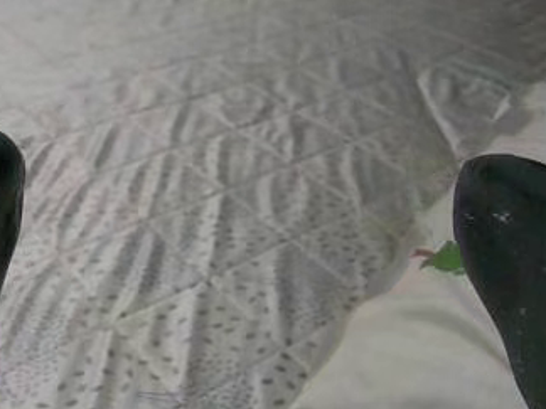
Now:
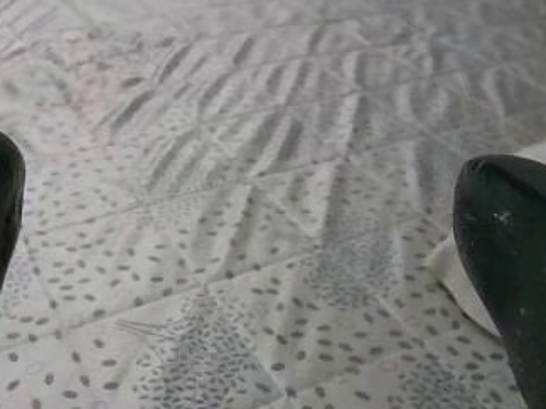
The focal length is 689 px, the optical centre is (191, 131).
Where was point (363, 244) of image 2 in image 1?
[224, 396]
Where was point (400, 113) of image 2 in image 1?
[261, 215]
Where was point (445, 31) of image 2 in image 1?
[306, 100]
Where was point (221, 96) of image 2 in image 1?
[82, 214]
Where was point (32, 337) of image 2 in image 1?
out of view
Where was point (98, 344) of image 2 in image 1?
out of view
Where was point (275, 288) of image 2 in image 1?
out of view
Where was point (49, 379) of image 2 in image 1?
out of view
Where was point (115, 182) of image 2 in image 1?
out of view
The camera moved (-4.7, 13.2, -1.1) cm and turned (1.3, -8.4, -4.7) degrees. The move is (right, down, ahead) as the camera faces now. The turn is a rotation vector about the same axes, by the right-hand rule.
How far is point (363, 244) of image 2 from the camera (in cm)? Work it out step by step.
Match in image 1: (224, 396)
Lens distortion: small
Without the rotation = (224, 396) rotated by (-1.3, 8.4, 4.7) degrees = (304, 425)
Parallax in y = 425 - 244 = 181 px
Pixels from centre = 425 - 131 = 294 px
Depth = (focal length * move down - pixels from centre * move ahead) / parallax = (689 * 13.2 - 294 * (-1.1)) / 181 = (9094.8 - (-323.4)) / 181 = 9418.2 / 181 = 52.0 cm
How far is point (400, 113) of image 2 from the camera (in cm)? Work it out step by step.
Match in image 1: (261, 215)
Lens distortion: small
Without the rotation = (261, 215) rotated by (-1.3, 8.4, 4.7) degrees = (358, 243)
Parallax in y = 243 - 113 = 130 px
Pixels from centre = 243 - 131 = 112 px
Depth = (focal length * move down - pixels from centre * move ahead) / parallax = (689 * 13.2 - 112 * (-1.1)) / 130 = (9094.8 - (-123.2)) / 130 = 9218 / 130 = 70.9 cm
